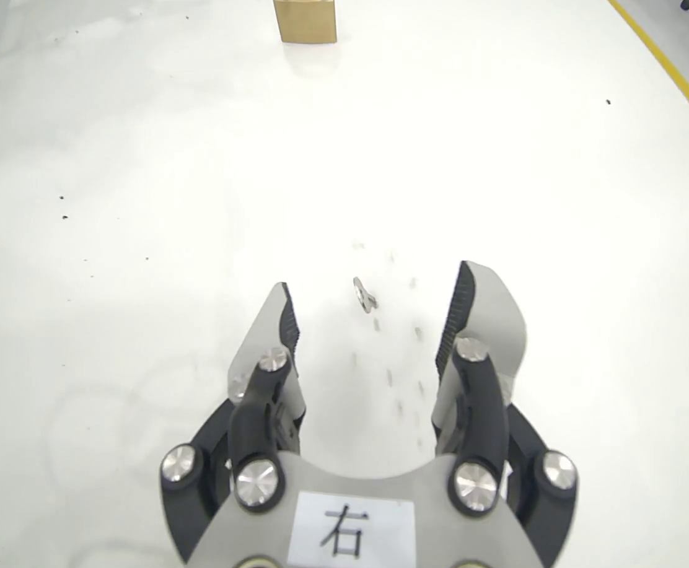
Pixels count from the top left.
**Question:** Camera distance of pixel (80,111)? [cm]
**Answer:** The depth is 23.3 centimeters.

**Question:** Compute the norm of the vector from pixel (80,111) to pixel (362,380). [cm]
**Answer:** Roughly 30.4 centimeters.

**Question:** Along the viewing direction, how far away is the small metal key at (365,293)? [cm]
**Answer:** Roughly 17.6 centimeters.

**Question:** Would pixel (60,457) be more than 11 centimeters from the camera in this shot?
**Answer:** yes

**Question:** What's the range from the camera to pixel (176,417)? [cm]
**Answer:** 16.4 centimeters, roughly.

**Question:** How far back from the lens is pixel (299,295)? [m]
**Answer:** It's about 0.178 meters away.

